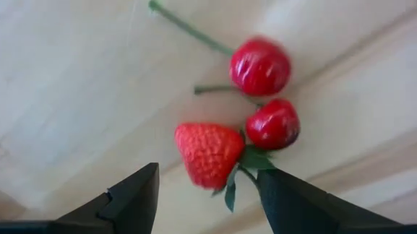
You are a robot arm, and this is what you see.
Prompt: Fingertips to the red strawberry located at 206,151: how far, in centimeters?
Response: 1.4 cm

